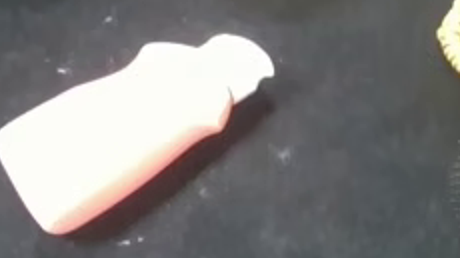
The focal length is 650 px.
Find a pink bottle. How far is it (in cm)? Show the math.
Location: (93, 143)
Edge pixels: (17, 191), (257, 47)
Span in pixels = √((257 − 17)² + (191 − 47)²) = 280 px
Actual span ≈ 11.6 cm
Distance from the camera = focal length × actual span / span in pixels = 650 × 11.6 / 280 = 26.9 cm
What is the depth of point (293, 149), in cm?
26.9
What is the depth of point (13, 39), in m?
0.330
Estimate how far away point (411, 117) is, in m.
0.265
